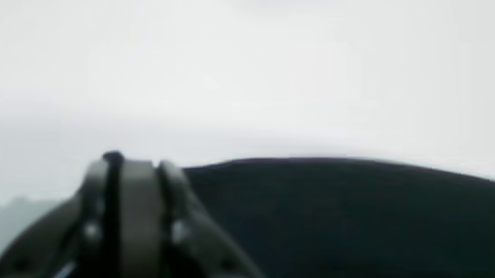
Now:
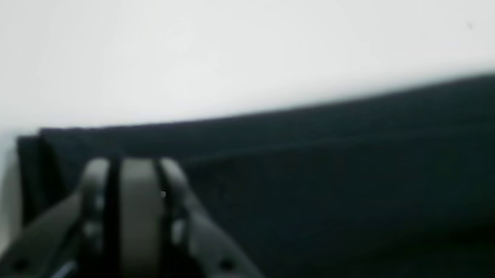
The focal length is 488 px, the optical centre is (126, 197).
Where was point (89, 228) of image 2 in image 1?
on the gripper
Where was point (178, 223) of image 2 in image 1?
on the gripper
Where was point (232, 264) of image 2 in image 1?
on the gripper
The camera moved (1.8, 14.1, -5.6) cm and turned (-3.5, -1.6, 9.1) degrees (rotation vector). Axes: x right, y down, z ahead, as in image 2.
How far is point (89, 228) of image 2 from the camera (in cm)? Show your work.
Same point in image 1: it moves with the camera, so can't triangulate
Estimated depth ≈ 9.8 cm
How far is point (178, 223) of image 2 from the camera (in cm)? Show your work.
Same point in image 1: it moves with the camera, so can't triangulate
Estimated depth ≈ 10.0 cm
